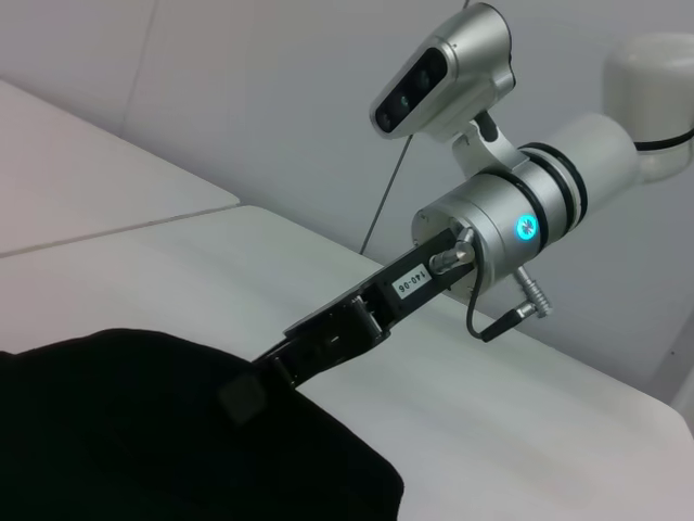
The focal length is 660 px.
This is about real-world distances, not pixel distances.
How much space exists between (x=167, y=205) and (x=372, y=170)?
25.5cm

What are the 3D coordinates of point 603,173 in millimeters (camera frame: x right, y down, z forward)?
(168, -58, 425)

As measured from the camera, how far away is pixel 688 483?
22.29 inches

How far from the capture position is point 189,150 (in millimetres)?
880

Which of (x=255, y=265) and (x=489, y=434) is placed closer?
(x=489, y=434)

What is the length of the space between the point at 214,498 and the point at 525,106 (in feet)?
1.927

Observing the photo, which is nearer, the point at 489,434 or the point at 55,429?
the point at 55,429

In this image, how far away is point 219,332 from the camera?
49.6 centimetres

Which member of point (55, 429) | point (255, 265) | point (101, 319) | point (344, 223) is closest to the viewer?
point (55, 429)

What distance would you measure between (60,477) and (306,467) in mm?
129

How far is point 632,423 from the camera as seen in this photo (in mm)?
650

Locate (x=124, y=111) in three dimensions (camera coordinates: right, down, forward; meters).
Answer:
(-0.289, -0.205, 0.892)

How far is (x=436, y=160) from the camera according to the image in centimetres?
79.3

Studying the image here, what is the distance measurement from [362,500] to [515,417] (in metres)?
0.239

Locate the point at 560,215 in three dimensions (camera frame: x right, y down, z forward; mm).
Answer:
(136, -30, 409)

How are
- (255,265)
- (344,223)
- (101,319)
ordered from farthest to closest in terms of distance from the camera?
(344,223) → (255,265) → (101,319)

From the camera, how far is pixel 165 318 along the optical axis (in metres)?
0.483

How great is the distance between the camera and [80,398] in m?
0.347

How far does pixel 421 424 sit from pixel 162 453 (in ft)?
0.695

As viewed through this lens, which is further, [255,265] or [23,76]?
[23,76]

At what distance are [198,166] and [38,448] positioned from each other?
0.616 metres

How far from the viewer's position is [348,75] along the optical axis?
800 millimetres

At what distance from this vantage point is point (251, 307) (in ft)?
1.837
